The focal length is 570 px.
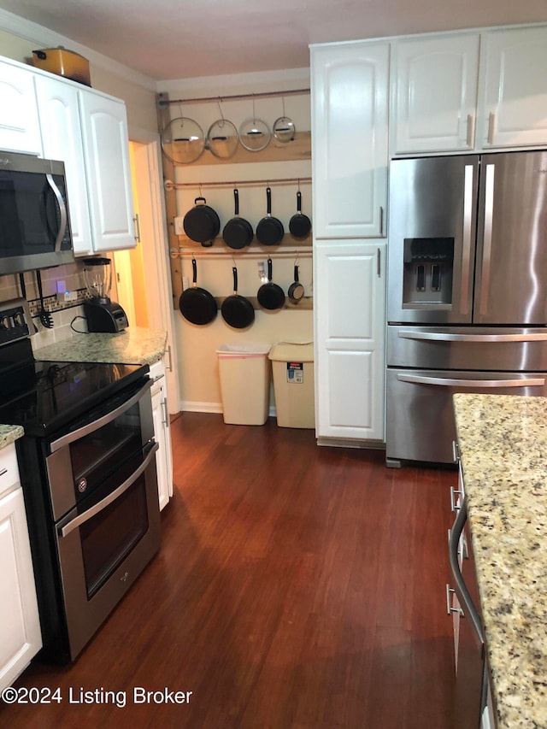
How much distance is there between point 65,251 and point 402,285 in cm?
177

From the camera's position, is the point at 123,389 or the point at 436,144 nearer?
the point at 123,389

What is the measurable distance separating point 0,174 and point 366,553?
214 centimetres

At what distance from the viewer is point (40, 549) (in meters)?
1.88

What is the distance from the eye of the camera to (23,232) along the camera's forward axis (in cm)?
216

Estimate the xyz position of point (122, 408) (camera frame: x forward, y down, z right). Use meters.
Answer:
(2.21, 0.17, -0.58)

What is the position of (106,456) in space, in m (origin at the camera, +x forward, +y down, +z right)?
(2.16, 0.35, -0.63)

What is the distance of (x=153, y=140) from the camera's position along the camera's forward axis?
4020 mm

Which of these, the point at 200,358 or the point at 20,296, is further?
the point at 200,358

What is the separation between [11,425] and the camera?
1783 millimetres

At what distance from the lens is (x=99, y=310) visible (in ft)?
10.2

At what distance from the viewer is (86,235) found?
2.71 m

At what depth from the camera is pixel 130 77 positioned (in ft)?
12.0

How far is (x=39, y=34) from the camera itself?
2768mm

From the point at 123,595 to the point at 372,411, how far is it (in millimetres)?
1855

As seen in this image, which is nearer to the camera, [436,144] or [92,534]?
[92,534]

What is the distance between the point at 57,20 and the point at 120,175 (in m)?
0.73

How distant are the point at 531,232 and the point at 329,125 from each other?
125 centimetres

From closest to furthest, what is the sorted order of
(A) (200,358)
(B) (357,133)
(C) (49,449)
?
(C) (49,449) < (B) (357,133) < (A) (200,358)

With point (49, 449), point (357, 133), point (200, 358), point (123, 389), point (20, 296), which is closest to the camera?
point (49, 449)

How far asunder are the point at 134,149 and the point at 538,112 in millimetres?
2607

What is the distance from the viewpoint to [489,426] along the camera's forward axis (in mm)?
1645

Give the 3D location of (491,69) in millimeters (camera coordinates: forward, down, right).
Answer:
(2980, -1533, 1131)
